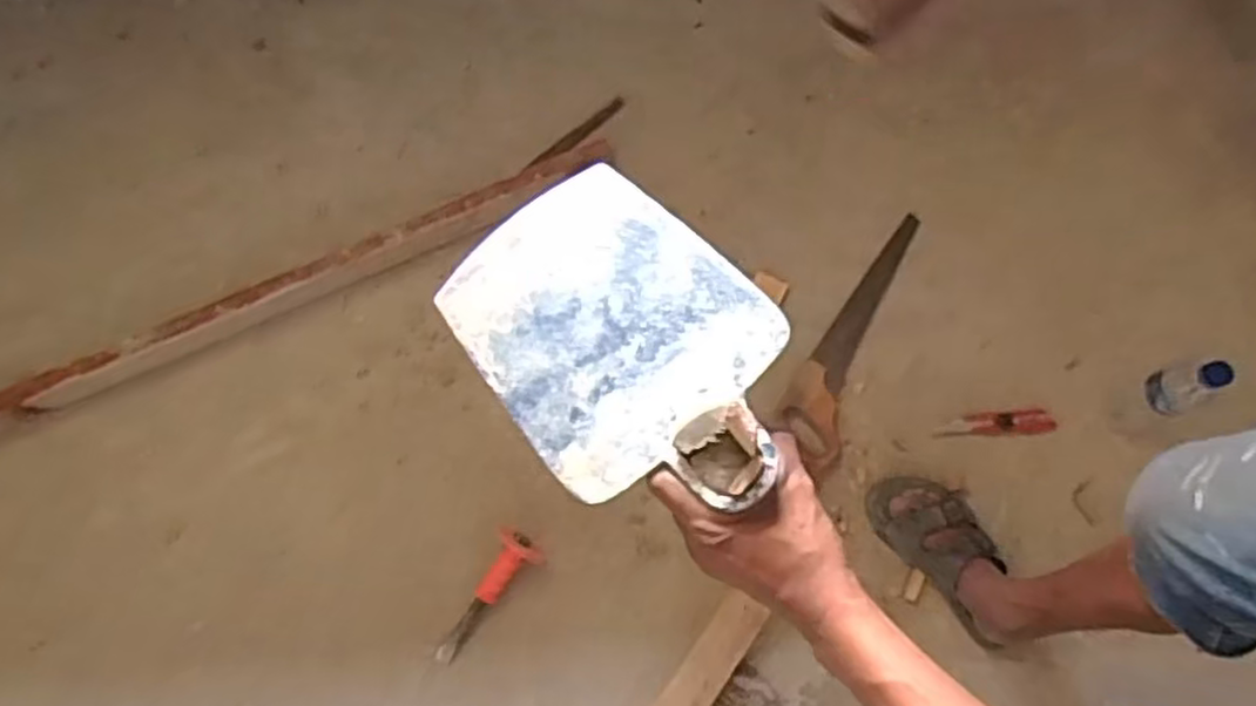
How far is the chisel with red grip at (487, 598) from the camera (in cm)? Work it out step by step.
Edge pixels: (523, 533), (448, 664)
Actual span ~ 20.5 cm
Apparent span = sqrt((523 - 448)**2 + (664 - 533)**2) = 151 px
Focal length ~ 850 px
Depth = focal length * actual span / apparent span = 850 * 20.5 / 151 = 115.4 cm
